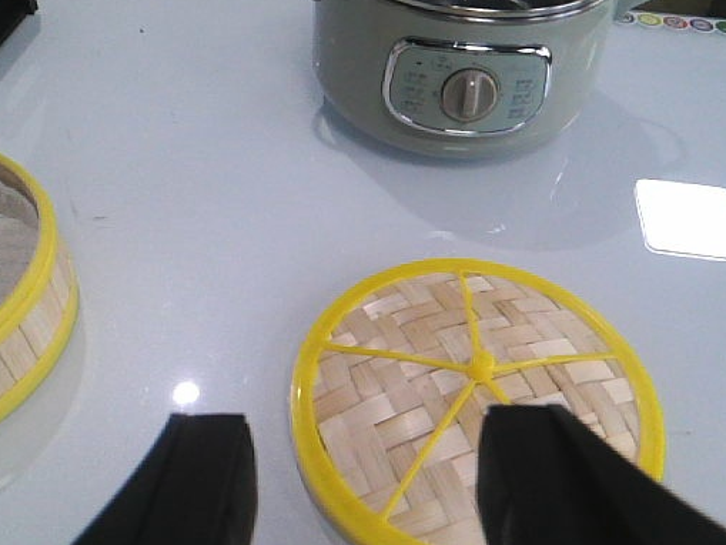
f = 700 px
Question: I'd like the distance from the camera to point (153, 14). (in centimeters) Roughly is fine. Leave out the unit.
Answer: 70

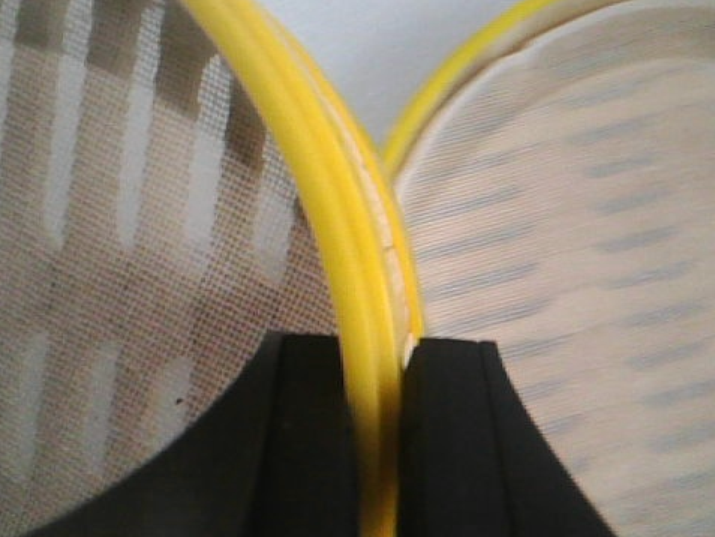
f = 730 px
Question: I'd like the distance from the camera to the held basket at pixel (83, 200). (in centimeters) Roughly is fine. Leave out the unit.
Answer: 16

